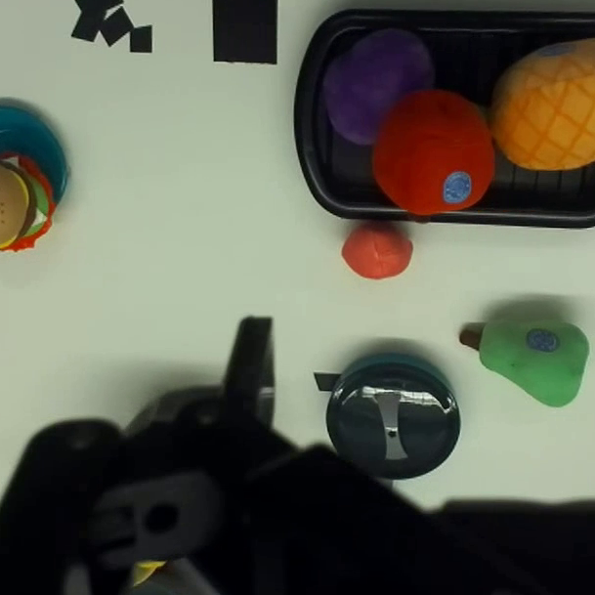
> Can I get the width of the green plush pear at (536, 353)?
Somewhere near 0.054 meters.
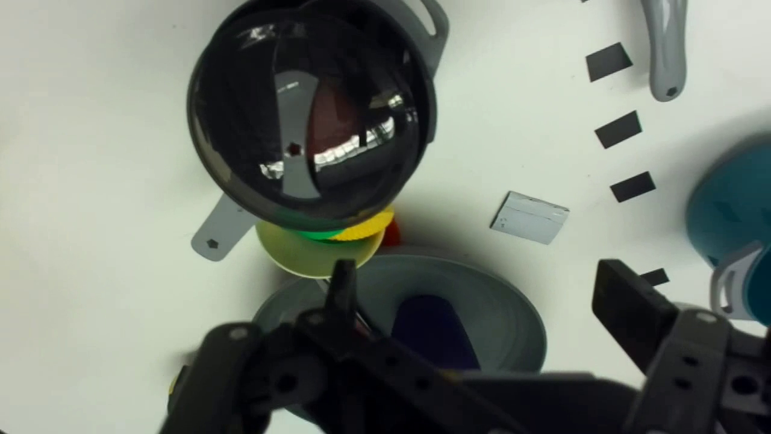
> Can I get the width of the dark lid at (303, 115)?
Somewhere near 0.107 meters.
